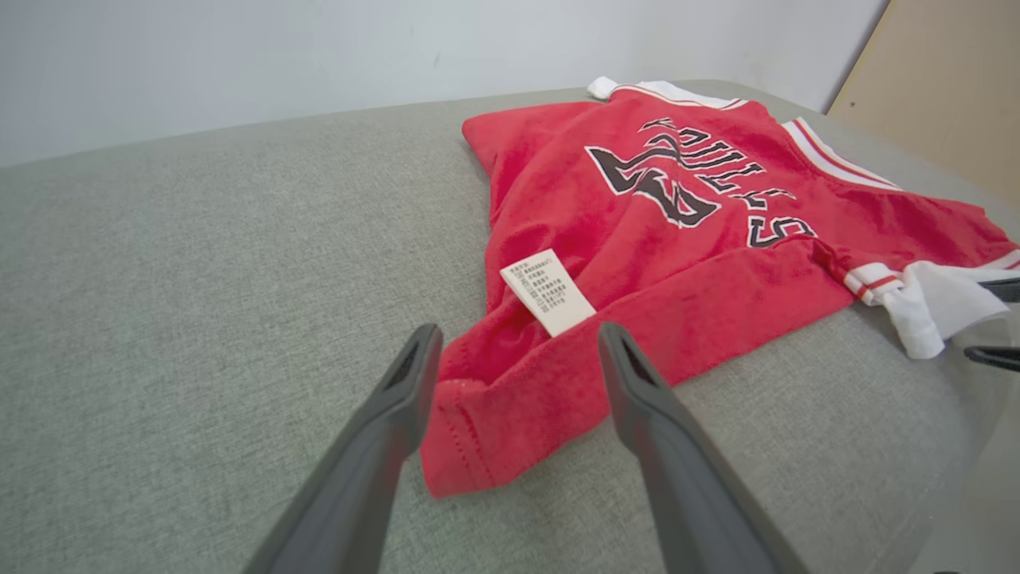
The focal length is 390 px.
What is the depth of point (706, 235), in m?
0.216
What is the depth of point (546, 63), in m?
0.617
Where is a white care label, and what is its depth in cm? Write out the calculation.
Location: (548, 291)
Edges: (524, 259), (572, 327)
Apparent size = √((572 − 524)² + (327 − 259)²) = 83 px
Physical size ≈ 3.1 cm
Distance from the camera = focal length × physical size / apparent size = 390 × 3.1 / 83 = 14.6 cm
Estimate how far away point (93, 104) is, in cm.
38.1
